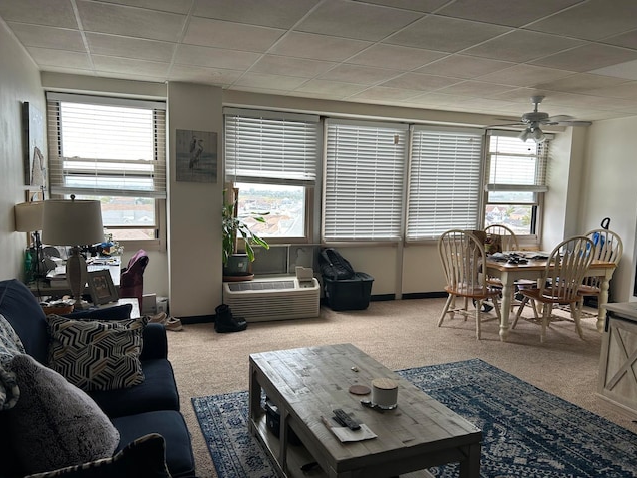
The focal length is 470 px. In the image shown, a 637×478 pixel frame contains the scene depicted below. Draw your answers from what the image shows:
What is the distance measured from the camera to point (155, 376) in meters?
2.24

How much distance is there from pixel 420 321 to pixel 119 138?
12.0 feet

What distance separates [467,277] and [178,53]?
127 inches

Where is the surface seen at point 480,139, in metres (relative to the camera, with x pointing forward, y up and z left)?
(6.25, 1.31, -2.13)

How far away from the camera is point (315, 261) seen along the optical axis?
18.8 feet

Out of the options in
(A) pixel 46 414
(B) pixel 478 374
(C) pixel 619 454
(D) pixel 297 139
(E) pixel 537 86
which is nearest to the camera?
(A) pixel 46 414

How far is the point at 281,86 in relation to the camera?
4.64 meters

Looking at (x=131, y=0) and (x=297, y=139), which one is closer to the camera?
(x=131, y=0)

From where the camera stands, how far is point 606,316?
314cm

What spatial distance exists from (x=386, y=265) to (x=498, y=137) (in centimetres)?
232

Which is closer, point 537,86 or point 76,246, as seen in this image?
point 76,246

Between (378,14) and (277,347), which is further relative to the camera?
(277,347)

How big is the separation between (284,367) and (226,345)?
6.02 ft

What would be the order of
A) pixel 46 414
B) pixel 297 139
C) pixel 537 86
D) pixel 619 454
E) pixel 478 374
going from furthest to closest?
pixel 297 139, pixel 537 86, pixel 478 374, pixel 619 454, pixel 46 414

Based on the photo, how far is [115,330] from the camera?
2.26 metres

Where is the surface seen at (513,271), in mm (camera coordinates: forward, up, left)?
(4367, -296, -1795)

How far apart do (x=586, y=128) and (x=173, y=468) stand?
666 cm

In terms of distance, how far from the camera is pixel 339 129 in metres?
5.63

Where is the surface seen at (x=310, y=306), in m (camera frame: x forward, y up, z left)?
(5.14, -0.73, 0.08)

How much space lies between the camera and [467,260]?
14.9 ft

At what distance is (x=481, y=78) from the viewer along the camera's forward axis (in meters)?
4.09

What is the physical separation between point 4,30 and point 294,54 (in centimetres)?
189

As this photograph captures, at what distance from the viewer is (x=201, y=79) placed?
14.4 feet
